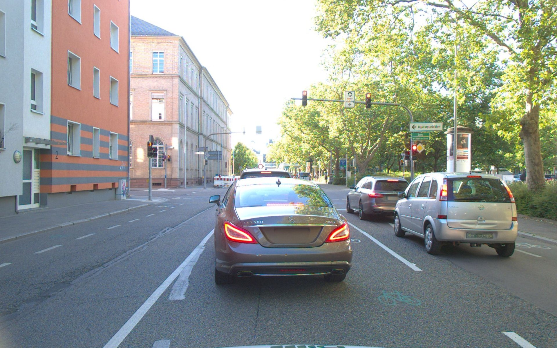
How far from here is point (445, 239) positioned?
9.06 m

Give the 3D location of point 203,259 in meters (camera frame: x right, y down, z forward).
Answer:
(-1.43, 1.51, 8.43)

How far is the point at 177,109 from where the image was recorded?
145ft

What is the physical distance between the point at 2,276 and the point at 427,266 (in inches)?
268

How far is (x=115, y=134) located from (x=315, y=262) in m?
21.6

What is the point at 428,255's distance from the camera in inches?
356

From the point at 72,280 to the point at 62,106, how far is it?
1361cm

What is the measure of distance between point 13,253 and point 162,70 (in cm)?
3721

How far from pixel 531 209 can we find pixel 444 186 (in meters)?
8.91

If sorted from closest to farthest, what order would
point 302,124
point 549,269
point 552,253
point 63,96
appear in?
point 549,269 → point 552,253 → point 63,96 → point 302,124

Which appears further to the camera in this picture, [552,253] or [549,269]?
[552,253]

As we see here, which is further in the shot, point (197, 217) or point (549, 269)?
point (197, 217)

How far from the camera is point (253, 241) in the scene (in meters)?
5.65

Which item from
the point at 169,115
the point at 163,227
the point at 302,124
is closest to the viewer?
the point at 163,227

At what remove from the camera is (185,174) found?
157ft

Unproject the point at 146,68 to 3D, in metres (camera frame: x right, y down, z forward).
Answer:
(-12.89, -9.22, 44.11)

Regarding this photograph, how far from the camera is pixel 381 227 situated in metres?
13.6

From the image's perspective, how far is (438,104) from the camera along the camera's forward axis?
55.4 meters

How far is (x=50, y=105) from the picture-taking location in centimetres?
1778

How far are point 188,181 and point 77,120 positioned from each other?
29.2 meters

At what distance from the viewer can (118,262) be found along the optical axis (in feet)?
27.3

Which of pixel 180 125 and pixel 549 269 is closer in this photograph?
pixel 549 269

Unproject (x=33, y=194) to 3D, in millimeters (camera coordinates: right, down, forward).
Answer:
(-9219, 826, 17331)
